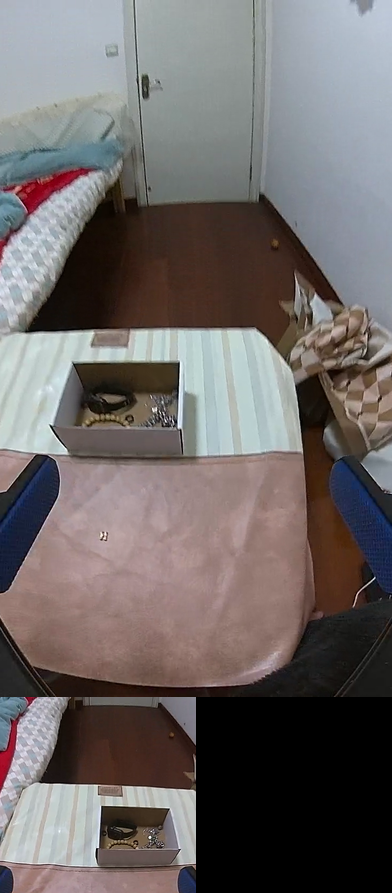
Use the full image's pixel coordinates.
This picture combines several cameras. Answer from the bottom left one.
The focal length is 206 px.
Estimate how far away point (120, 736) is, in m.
1.759
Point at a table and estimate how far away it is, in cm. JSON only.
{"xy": [58, 815], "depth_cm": 56.4}
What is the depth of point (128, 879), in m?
0.440
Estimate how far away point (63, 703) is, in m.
1.249
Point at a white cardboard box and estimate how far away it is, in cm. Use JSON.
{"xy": [137, 855], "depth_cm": 42.9}
